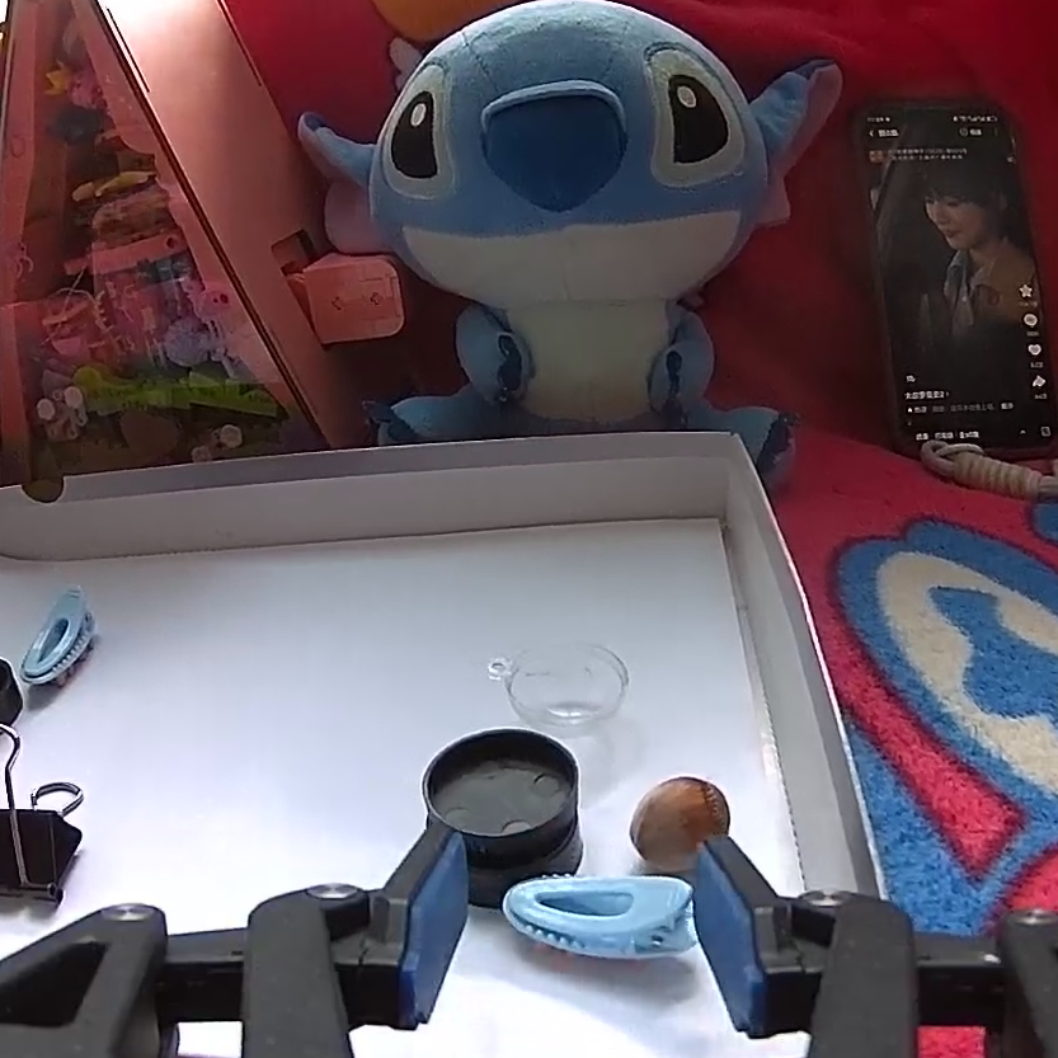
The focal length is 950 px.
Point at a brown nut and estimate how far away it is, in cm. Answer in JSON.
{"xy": [682, 813], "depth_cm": 19.1}
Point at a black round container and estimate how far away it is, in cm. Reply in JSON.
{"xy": [506, 790], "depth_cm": 20.1}
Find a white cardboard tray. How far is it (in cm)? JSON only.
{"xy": [309, 624], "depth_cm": 28.3}
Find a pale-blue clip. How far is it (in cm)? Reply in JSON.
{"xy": [640, 916], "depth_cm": 17.3}
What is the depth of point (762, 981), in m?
0.092
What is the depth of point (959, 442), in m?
0.372
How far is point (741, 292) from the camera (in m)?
0.395
